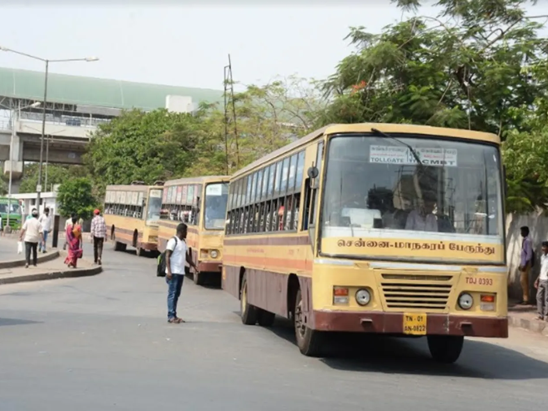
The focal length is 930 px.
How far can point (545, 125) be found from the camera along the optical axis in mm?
16466

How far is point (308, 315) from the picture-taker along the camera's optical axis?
11.0 metres

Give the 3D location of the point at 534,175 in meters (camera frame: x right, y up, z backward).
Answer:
(5.57, 0.65, -19.87)

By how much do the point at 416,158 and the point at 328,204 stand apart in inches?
46.9

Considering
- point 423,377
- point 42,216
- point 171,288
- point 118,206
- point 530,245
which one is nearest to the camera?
point 423,377

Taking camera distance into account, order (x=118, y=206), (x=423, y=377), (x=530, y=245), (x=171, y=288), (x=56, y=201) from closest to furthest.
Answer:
1. (x=423, y=377)
2. (x=171, y=288)
3. (x=530, y=245)
4. (x=118, y=206)
5. (x=56, y=201)

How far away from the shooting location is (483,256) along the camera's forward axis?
10.8 m

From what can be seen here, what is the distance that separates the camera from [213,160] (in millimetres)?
48533

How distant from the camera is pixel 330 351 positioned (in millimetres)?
12414

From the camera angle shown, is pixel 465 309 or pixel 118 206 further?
pixel 118 206

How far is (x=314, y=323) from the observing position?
1059 centimetres

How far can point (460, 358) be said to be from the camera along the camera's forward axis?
41.9 ft

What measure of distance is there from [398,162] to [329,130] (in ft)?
2.97

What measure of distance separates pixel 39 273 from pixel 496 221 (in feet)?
53.0

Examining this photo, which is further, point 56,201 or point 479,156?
point 56,201

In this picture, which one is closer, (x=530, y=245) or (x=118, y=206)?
(x=530, y=245)

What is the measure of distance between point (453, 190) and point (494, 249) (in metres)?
0.83

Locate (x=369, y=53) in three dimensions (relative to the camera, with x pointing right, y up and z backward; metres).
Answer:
(2.24, 3.55, -21.73)

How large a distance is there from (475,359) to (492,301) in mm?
2337

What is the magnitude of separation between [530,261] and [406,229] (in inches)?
465

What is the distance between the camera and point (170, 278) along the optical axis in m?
15.0

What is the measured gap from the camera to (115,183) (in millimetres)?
63568

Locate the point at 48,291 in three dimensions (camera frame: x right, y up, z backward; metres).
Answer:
(-5.09, -1.95, -20.88)
